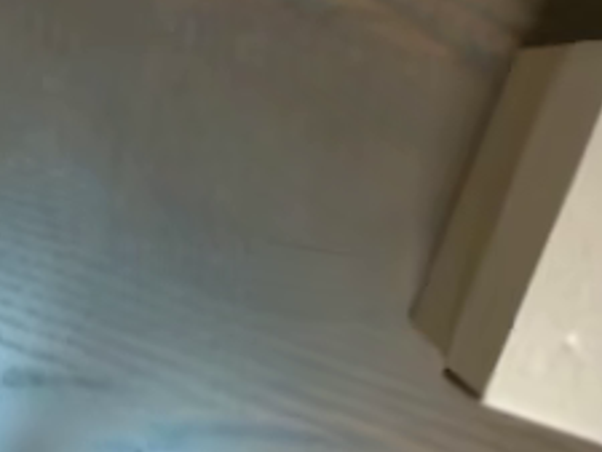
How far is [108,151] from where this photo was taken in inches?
14.66

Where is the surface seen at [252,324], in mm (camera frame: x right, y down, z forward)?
(-22, 45, 395)

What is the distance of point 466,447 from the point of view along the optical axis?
423mm

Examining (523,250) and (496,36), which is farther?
(496,36)

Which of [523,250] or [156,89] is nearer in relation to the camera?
[523,250]

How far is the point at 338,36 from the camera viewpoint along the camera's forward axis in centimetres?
38.1

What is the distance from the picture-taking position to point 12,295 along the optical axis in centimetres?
37.5

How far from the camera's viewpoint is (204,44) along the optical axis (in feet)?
1.220

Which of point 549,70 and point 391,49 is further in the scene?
point 391,49

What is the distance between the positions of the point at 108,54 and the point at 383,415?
208 mm

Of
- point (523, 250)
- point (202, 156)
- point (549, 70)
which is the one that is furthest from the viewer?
point (202, 156)

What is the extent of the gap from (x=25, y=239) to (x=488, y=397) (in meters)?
0.203

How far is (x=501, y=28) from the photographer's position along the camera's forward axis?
15.48 inches

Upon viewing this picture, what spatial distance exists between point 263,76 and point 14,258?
0.134 meters

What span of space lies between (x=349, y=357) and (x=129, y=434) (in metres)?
0.106

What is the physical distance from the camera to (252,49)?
37.6 centimetres

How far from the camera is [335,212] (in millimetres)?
394

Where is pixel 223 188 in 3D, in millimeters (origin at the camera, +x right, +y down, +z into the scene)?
(-35, -17, 383)

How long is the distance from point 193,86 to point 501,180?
13.6 cm

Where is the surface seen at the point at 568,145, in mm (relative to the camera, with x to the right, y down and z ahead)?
(93, -28, 309)

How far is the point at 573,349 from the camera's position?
1.012 feet

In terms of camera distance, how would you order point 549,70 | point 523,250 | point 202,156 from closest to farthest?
1. point 523,250
2. point 549,70
3. point 202,156

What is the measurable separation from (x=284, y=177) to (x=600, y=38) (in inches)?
6.23
